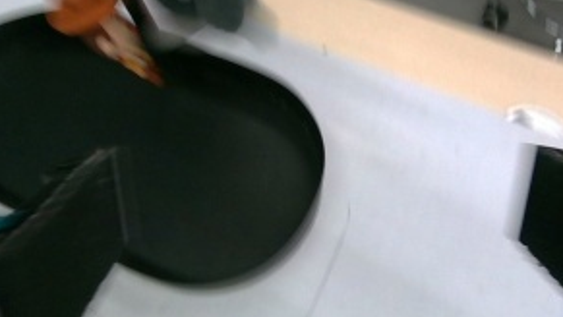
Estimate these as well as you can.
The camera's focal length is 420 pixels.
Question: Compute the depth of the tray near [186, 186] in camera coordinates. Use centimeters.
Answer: 28.2 centimeters

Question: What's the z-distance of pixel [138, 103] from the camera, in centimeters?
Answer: 31.2 centimeters

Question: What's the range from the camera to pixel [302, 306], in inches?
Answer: 9.9 inches

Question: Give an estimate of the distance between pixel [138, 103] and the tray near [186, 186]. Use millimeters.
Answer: 80 millimeters

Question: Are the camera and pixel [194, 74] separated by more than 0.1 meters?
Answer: Yes

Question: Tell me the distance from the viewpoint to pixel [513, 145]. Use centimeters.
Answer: 28.7 centimeters

